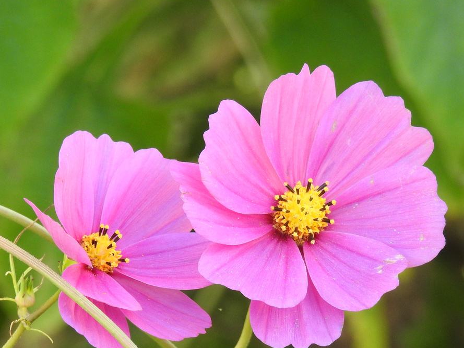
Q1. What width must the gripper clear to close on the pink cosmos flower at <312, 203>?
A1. 3 inches

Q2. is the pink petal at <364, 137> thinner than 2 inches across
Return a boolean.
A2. true

